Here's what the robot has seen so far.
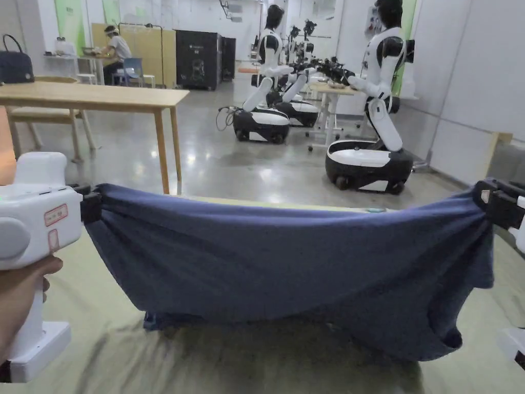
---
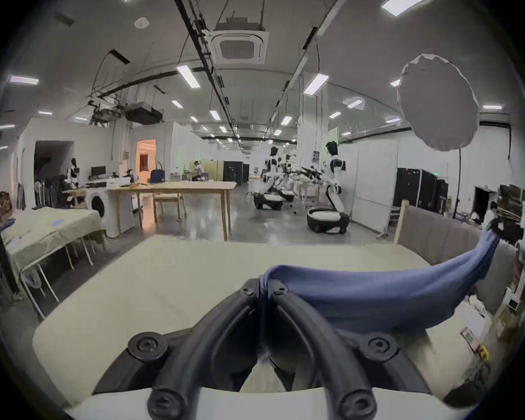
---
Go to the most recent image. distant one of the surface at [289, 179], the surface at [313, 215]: The surface at [289, 179]
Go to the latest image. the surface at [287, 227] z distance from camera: 9.1 feet
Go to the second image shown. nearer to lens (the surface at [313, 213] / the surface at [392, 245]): The surface at [392, 245]
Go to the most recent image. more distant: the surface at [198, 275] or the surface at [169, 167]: The surface at [169, 167]
